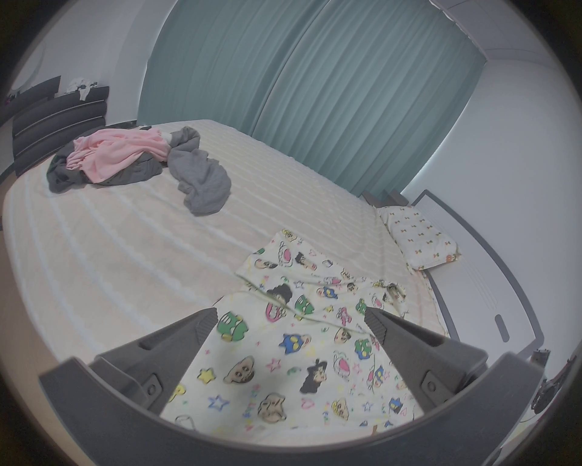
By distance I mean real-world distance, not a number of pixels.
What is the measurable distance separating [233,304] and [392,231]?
1126mm

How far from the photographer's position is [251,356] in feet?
0.64

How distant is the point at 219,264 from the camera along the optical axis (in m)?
0.29

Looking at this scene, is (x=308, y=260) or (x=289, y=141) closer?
(x=308, y=260)

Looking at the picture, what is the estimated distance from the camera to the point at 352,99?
3.494 ft

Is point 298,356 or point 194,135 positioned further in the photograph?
point 194,135

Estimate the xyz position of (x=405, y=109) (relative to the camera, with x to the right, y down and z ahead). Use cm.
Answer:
(107.1, -114.1, 100.6)

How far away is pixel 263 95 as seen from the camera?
1120mm

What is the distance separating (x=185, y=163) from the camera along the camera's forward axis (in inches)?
14.51

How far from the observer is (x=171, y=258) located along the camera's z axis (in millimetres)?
246

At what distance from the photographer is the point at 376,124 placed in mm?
1155

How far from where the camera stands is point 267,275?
307 millimetres

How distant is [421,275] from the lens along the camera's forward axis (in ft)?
2.51

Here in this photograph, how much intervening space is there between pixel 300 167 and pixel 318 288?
94.7 cm

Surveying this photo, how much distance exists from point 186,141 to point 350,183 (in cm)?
150.4

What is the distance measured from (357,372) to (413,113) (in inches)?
75.25

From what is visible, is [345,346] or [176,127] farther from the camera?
[176,127]

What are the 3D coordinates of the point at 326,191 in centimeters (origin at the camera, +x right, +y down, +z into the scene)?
(23.1, -25.5, 95.7)

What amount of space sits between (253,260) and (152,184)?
0.35 m

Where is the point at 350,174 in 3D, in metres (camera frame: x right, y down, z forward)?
(0.613, -0.594, 1.490)

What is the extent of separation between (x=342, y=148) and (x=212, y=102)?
1371 millimetres

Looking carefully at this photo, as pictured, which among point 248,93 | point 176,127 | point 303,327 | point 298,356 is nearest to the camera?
point 298,356

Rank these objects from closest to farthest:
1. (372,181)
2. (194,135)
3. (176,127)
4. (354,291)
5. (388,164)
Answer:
(354,291) → (194,135) → (176,127) → (388,164) → (372,181)
